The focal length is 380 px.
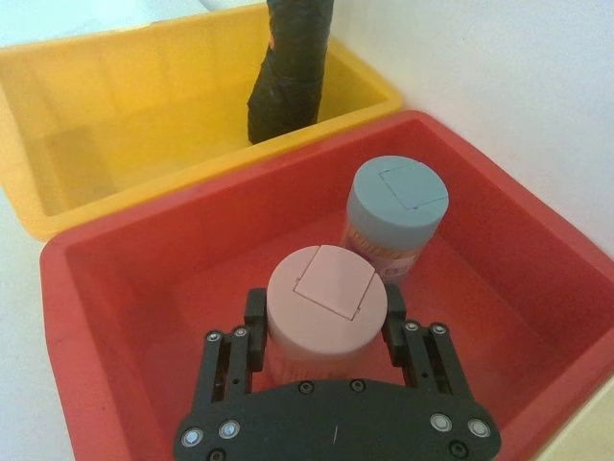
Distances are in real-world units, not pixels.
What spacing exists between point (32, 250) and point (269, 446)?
0.743ft

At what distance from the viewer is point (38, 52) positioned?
26.0 centimetres

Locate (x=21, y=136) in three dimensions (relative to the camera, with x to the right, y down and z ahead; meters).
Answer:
(-0.163, -0.053, 0.212)

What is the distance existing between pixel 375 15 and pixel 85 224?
232 millimetres

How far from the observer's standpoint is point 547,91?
0.633 feet

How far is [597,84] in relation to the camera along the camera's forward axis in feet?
0.571

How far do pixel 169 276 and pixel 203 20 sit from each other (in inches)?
8.48

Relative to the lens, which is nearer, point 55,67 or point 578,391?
point 578,391

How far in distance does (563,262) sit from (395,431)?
6.00 inches

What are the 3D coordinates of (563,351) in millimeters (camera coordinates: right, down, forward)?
(147, 70, 215)

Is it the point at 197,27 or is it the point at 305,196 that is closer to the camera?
the point at 305,196

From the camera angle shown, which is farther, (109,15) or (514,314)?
(109,15)

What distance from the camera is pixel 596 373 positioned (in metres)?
0.152

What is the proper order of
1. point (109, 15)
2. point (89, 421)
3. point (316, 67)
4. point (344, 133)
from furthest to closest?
point (109, 15) → point (316, 67) → point (344, 133) → point (89, 421)

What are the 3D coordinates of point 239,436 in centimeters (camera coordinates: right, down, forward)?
(-1.9, 5.6, 10.2)

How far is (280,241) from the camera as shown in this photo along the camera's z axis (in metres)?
0.255

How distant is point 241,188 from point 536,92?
165mm

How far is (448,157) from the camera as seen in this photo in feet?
0.775

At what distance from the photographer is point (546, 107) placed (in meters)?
0.196

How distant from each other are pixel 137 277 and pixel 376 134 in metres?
0.165

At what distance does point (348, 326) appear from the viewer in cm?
15.0

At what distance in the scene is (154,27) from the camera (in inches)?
11.42

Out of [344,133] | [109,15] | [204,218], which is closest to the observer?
[204,218]
